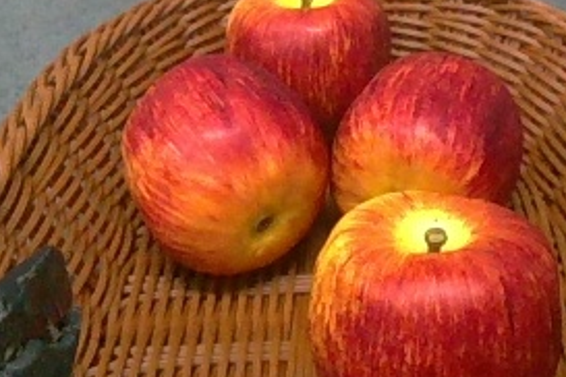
Input: What's the distance from my viewpoint to the apple seen at (227, 156)?
Output: 262 mm.
Input: Any idea how wide the apple seen at (227, 156) is?
Output: 65 mm.
